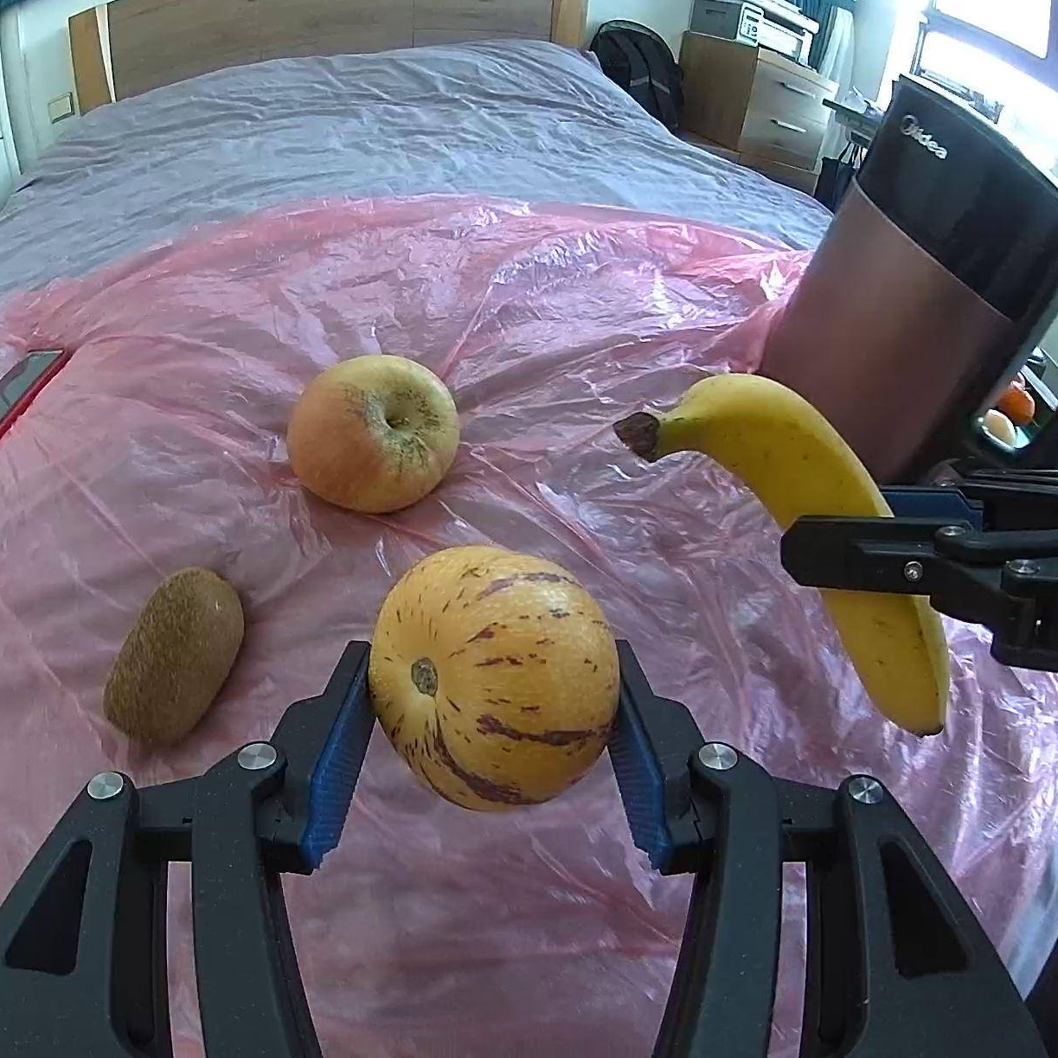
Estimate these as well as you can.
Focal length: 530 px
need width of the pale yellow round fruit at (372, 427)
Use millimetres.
roughly 72 mm

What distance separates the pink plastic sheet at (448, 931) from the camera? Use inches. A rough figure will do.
roughly 5 in

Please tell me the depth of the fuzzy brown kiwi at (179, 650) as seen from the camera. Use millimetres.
roughly 162 mm

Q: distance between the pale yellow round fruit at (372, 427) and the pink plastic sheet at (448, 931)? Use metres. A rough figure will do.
roughly 0.18 m

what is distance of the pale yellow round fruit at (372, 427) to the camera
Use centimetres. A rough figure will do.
roughly 20 cm

